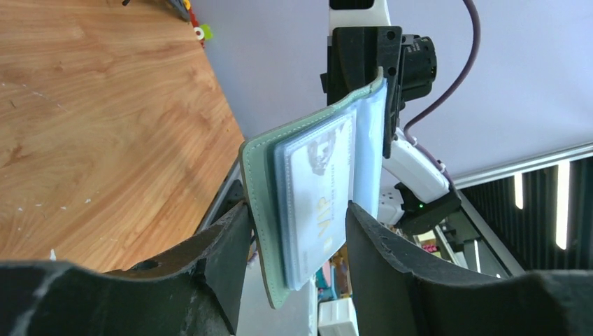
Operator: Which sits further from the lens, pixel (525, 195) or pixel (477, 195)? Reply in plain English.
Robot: Pixel (477, 195), by depth.
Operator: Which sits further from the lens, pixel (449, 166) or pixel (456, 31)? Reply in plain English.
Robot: Pixel (449, 166), by depth.
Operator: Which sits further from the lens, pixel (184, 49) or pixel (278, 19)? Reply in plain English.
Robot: Pixel (278, 19), by depth.
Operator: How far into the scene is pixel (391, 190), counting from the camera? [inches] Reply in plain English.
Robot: Estimated at 22.5 inches.
